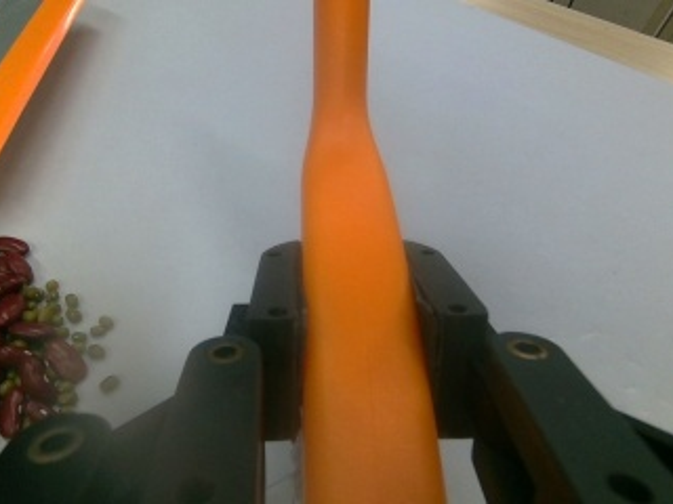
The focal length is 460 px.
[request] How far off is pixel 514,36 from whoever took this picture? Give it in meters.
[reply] ~0.30 m
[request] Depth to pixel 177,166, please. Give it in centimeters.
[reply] ~20 cm
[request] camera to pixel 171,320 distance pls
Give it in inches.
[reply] ~6 in
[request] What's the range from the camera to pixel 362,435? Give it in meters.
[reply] ~0.07 m
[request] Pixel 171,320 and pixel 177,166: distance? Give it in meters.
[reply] ~0.08 m
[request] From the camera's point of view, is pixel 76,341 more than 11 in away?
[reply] No
